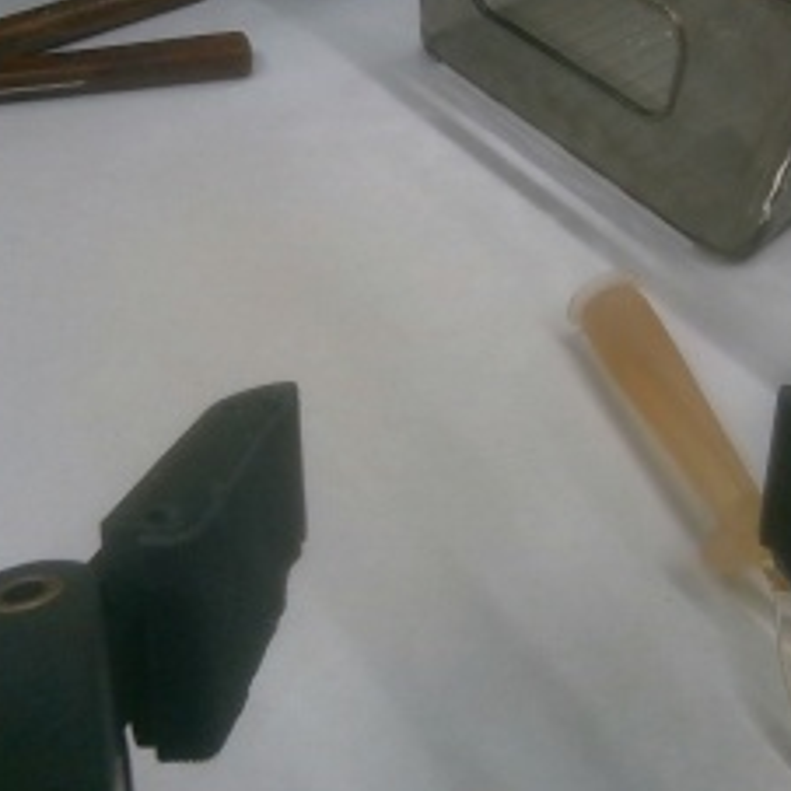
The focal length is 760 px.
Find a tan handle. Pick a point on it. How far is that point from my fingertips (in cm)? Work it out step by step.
Where the fingertips would meet: at (524, 440), depth ≈ 11.2 cm
Tan handle: at (638, 355), depth ≈ 18.8 cm
Forward = object depth − fingertip depth = 18.8 − 11.2 = 7.6 cm
Right of the fingertips ≈ 3.4 cm
Down from the fingertips ≈ -1.5 cm
Distance = √(forward² + right² + down²) = √(7.6² + 3.4² + (-1.5)²) = 8.5 cm
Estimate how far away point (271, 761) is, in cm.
14.5
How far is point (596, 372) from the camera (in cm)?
19.9
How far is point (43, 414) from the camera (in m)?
0.189
